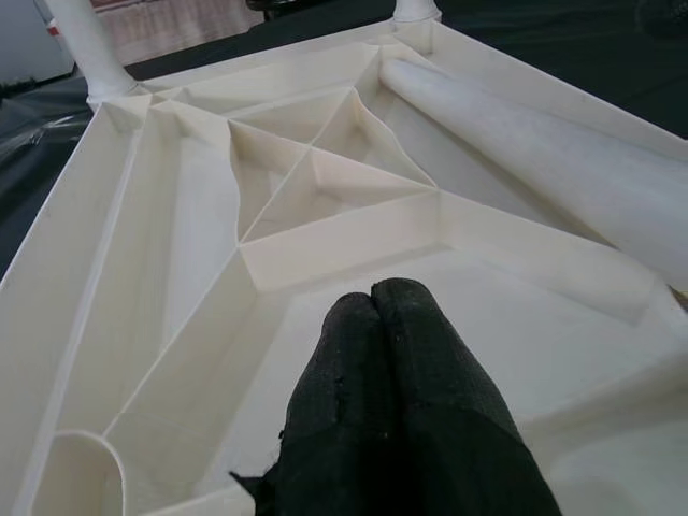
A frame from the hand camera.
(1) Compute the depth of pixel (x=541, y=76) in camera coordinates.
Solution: approx. 269 millimeters
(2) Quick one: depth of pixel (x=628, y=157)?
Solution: approx. 154 millimeters
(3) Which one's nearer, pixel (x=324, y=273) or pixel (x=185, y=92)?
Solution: pixel (x=324, y=273)
